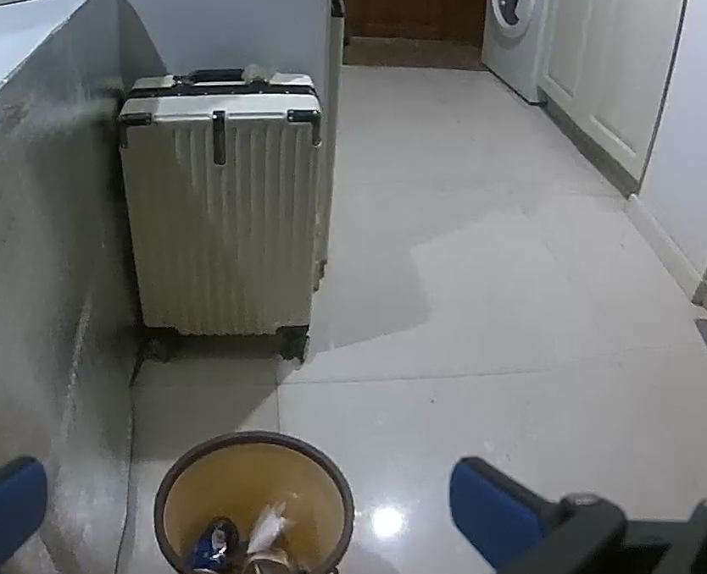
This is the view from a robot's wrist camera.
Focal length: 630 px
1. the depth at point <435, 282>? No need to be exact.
1.6 metres
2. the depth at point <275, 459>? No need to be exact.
0.8 metres
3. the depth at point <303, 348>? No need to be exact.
1.3 metres
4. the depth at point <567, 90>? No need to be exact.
2.3 metres
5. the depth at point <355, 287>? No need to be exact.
1.5 metres
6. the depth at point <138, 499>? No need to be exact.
1.0 metres
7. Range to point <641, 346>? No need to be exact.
1.4 metres
